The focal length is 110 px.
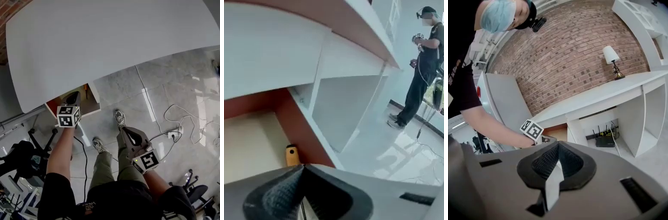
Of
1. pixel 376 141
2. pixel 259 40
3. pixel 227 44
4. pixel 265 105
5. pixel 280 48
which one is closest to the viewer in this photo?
pixel 227 44

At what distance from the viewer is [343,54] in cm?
19.9

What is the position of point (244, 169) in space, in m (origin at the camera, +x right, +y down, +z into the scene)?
(-0.157, 0.113, 0.134)

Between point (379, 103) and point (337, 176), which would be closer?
point (337, 176)

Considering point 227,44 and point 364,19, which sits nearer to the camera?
point 227,44

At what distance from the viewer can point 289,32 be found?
3.40 inches

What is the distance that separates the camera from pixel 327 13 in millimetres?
77

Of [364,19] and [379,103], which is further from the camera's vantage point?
[379,103]

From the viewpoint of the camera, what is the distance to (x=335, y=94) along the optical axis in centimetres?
76.9

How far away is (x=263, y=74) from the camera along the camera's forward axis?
88 mm

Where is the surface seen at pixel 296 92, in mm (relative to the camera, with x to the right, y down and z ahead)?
(-66, -32, 185)

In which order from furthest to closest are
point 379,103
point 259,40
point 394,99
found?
point 394,99 → point 379,103 → point 259,40

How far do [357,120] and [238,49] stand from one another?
726mm

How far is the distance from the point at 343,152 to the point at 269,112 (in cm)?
83.0

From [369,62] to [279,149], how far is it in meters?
0.377

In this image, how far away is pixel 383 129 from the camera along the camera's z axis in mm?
1487

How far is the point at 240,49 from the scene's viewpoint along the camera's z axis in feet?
0.189

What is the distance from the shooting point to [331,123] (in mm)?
865

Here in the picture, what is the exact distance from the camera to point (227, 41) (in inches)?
1.79

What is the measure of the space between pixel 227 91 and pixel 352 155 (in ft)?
3.283

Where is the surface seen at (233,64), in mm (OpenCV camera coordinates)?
(-79, -40, 58)

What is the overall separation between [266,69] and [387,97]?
5.034 ft

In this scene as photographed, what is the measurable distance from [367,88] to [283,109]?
544 millimetres
